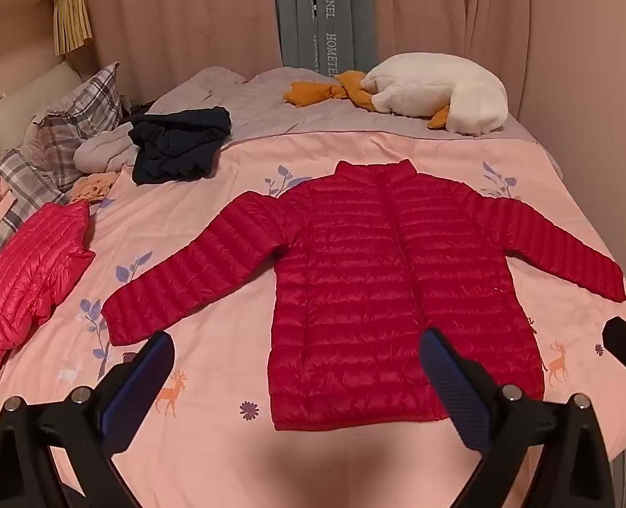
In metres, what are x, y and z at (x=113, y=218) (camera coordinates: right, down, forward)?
(-0.529, -0.092, 0.646)

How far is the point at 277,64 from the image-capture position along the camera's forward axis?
51.37 inches

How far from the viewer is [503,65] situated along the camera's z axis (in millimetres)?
1107

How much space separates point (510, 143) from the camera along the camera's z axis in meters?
0.674

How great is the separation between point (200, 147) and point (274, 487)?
0.783 m

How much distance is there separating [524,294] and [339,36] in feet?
4.630

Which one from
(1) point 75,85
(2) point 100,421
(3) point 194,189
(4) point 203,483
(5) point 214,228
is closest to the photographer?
(2) point 100,421

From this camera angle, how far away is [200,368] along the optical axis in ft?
1.224

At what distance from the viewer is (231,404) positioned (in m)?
0.335

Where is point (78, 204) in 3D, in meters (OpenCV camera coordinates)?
(-0.626, -0.130, 0.594)

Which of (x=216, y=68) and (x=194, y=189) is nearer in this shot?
(x=194, y=189)

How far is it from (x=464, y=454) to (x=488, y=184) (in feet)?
2.094

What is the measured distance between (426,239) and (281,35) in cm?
132.7

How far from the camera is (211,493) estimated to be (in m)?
0.246

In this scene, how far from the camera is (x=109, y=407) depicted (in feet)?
0.192

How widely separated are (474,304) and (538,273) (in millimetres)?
218

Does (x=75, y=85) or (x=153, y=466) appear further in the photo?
(x=75, y=85)

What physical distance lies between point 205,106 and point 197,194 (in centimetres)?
60.6

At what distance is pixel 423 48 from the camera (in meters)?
1.162

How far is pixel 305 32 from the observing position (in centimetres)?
116.3

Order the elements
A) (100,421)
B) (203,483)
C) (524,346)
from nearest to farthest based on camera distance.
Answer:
(100,421)
(203,483)
(524,346)

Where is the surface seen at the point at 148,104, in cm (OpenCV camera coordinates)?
(-94.0, -86.2, 134.0)

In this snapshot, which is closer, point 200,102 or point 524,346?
point 524,346
